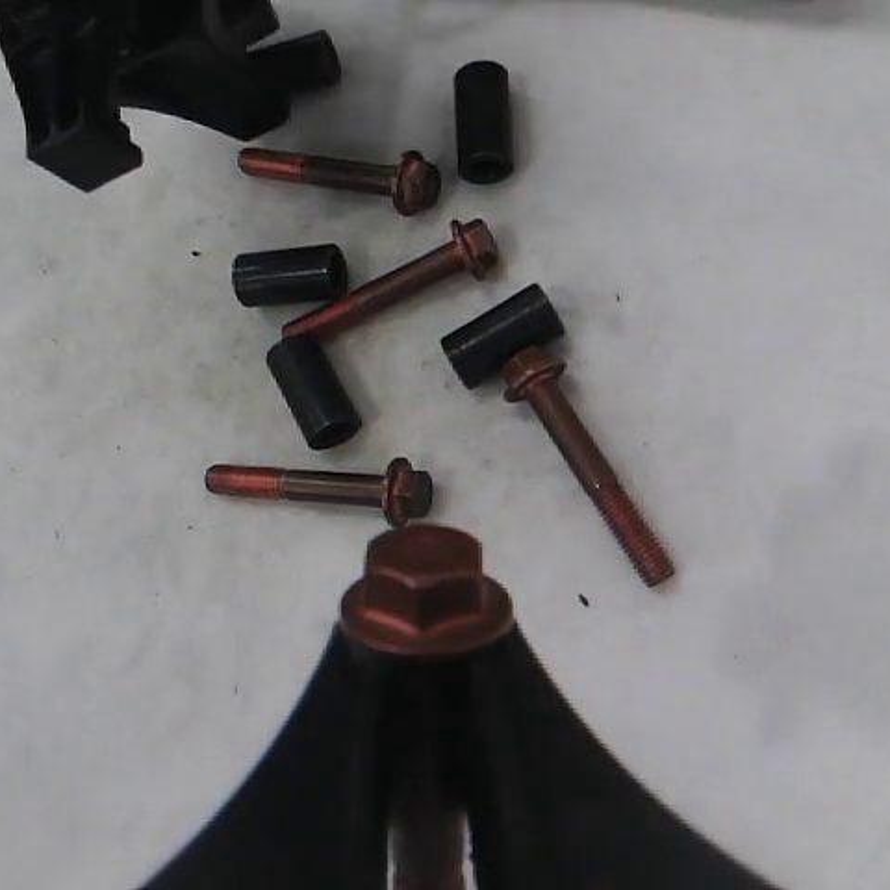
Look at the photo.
- the bolt at column 425, row 594 width, estimated: 18 mm
- the bolt at column 425, row 594 camera range: 95 mm
